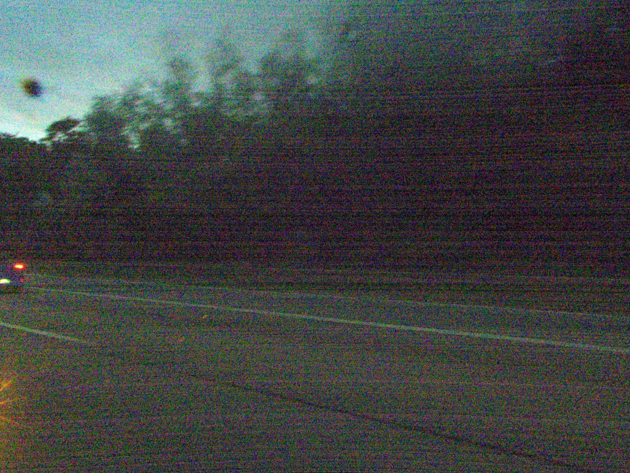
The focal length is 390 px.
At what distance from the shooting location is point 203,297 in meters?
12.4

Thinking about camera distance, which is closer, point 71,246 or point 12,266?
point 12,266

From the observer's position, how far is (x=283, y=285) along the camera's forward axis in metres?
15.1

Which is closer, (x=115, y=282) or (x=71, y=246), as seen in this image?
(x=115, y=282)

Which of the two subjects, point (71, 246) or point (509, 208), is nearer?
point (509, 208)

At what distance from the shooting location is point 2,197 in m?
65.5

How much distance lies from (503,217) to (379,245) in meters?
6.90

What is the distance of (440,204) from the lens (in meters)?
23.2

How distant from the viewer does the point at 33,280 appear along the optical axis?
13369mm

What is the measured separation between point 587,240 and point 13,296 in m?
23.6

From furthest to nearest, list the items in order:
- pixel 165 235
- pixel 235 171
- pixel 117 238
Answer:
pixel 117 238
pixel 165 235
pixel 235 171

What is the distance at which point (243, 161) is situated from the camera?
94.3 feet

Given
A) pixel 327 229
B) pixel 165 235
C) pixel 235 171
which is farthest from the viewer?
pixel 165 235

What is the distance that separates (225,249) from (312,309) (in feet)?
71.2

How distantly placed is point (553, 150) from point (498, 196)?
5097 millimetres

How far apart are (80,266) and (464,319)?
2385 cm

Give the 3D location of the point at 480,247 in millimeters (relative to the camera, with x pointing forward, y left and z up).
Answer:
(21248, -9219, -584)

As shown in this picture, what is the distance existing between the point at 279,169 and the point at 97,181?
20.2 metres

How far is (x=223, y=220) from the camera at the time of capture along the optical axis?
2994cm

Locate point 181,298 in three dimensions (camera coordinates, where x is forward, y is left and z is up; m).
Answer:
(12.00, 4.10, -1.85)

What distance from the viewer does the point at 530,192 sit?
62.2 feet

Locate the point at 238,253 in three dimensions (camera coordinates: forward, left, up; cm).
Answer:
(3172, 626, -136)

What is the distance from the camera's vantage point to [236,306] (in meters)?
10.4
